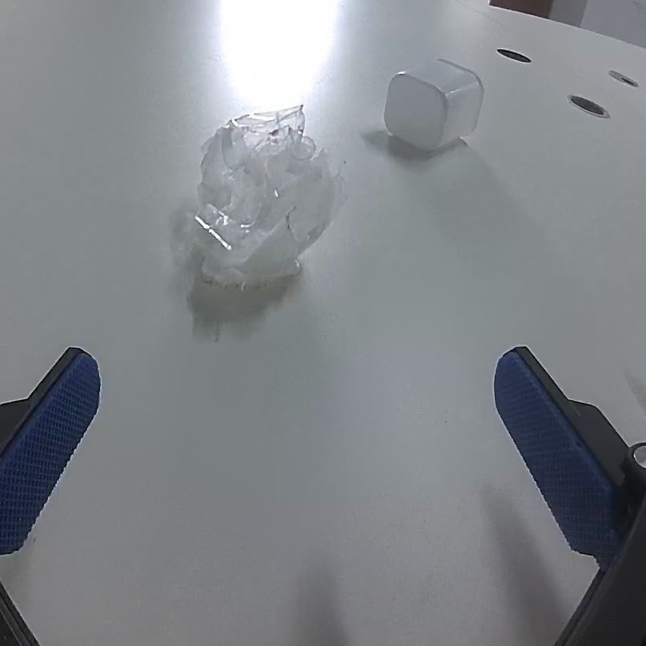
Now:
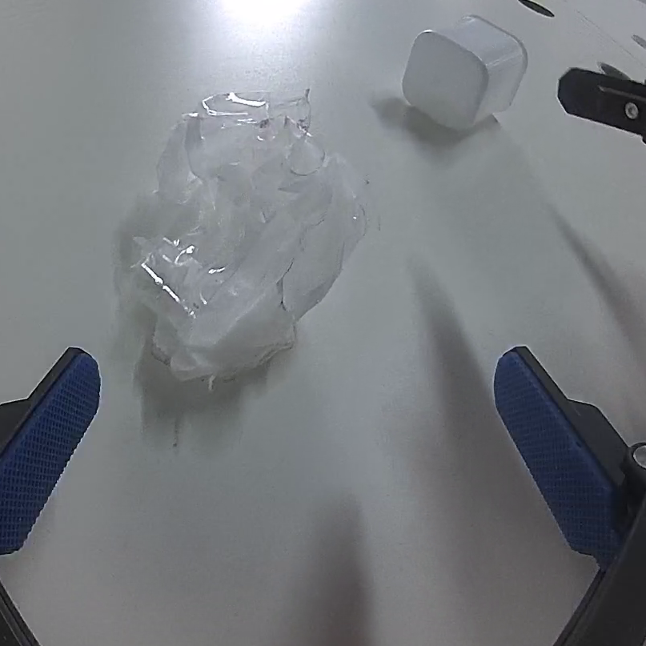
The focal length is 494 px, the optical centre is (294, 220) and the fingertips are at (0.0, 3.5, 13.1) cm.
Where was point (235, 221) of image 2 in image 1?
[256, 197]
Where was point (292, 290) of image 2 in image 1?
[296, 233]
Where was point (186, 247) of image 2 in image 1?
[223, 216]
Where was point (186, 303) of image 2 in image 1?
[224, 246]
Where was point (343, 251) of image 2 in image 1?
[331, 213]
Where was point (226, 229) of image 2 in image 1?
[250, 202]
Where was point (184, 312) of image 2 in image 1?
[223, 251]
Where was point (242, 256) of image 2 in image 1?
[261, 220]
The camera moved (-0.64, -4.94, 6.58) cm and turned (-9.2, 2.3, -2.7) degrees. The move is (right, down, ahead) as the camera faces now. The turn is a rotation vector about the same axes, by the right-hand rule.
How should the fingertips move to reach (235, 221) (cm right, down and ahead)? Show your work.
In image 1: (256, 197)
Lens distortion: small
Corrected for the turn = (256, 197) rotated by (9.2, -2.3, 2.7) degrees = (238, 114)
Shift in y = 114 - 221 = -107 px
Pixels from centre = 114 - 220 = -106 px
Depth = (focal length * move down - pixels from centre * move ahead) / shift = (494 * (-4.94) - (-106) * 6.58) / (-107) = (-2440.36 - (-697.48)) / (-107) = -1742.88 / (-107) = 16.3 cm
Right of the camera = (x - centre x) * depth / focal length = (235 - 294) * 16.3 / 494 = -1.9 cm
Down from the camera = (y - centre y) * depth / focal length = (221 - 220) * 16.3 / 494 = 0.0 cm
From the fingertips = (right, down, depth) - fingertips = (-1.9, 0.0, 16.3) - (0.0, 3.5, 13.1) = (-1.9, -3.5, 3.2) cm
If I closed now, would that point be between the fingertips? no
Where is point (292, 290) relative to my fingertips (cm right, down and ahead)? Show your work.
In image 1: (296, 233)
Lens distortion: small
Corrected for the turn = (296, 233) rotated by (9.2, -2.3, 2.7) degrees = (277, 153)
Shift in y = 153 - 290 = -137 px
Pixels from centre = 153 - 220 = -67 px
Depth = (focal length * move down - pixels from centre * move ahead) / shift = (494 * (-4.94) - (-67) * 6.58) / (-137) = (-2440.36 - (-440.86)) / (-137) = -1999.5 / (-137) = 14.6 cm
Right of the camera = (x - centre x) * depth / focal length = (292 - 294) * 14.6 / 494 = -0.1 cm
Down from the camera = (y - centre y) * depth / focal length = (290 - 220) * 14.6 / 494 = 2.1 cm
From the fingertips = (right, down, depth) - fingertips = (-0.1, 2.1, 14.6) - (0.0, 3.5, 13.1) = (-0.1, -1.4, 1.5) cm
If I closed now, would that point be between the fingertips? no
